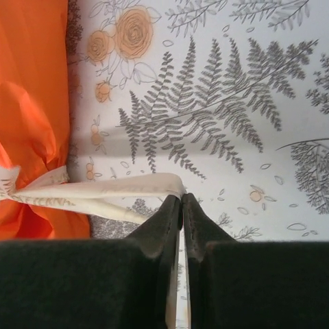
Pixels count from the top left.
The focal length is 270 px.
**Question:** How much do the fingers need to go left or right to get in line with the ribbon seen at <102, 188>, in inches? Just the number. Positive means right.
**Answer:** -2.0

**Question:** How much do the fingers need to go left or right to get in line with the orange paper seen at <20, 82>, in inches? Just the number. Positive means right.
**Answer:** -5.1

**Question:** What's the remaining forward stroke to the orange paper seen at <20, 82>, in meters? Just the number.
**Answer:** 0.103

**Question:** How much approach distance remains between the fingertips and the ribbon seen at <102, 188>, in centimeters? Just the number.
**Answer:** 1.4

